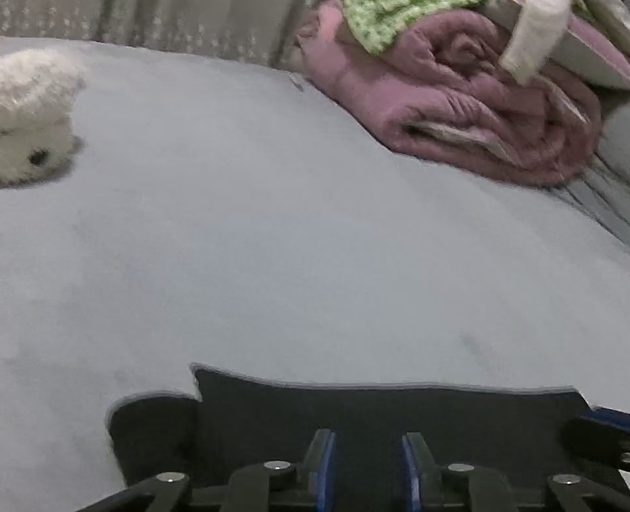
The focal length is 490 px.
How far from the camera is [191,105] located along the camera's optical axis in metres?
0.751

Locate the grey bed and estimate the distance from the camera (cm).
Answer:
(233, 240), 39.6 cm

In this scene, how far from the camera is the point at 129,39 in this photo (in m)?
1.975

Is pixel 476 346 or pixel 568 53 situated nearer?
pixel 476 346

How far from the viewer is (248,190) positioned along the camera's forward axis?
500 mm

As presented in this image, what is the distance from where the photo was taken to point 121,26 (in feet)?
6.372

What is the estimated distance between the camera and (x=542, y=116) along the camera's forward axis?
3.009ft

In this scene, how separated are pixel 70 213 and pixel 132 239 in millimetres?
66

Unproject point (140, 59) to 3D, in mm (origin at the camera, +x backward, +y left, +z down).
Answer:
(-1040, 415, -471)

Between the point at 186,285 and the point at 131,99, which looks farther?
the point at 131,99

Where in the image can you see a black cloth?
[385, 420]

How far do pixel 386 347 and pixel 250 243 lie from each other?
0.475 ft

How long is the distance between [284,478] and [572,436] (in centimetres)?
17.7

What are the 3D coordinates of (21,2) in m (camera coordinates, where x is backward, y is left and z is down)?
(-1.746, 1.384, -1.227)

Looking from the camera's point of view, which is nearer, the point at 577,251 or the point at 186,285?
the point at 186,285

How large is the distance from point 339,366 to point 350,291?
93 mm

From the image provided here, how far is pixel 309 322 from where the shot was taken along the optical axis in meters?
0.326

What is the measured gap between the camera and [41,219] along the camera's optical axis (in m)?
0.342

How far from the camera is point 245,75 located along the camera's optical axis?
1142mm
